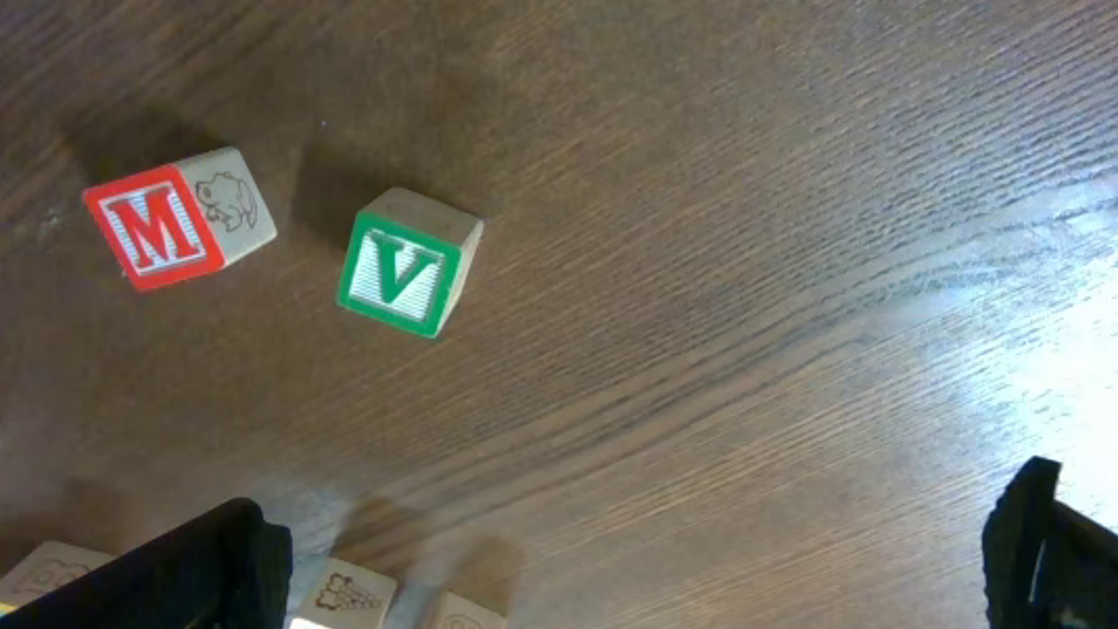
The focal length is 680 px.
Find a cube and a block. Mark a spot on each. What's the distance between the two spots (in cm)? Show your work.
Cube: at (341, 613), depth ≈ 24.8 cm
Block: at (182, 220), depth ≈ 18.1 cm
Offset across the image ≈ 13.8 cm
Depth offset = 24.8 - 18.1 = 6.7 cm
Total distance = √(offset across the image² + depth offset²) = √(13.8² + 6.7²) = 15.3 cm
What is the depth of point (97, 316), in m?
0.228
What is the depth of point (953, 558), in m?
0.254
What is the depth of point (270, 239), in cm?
20.9
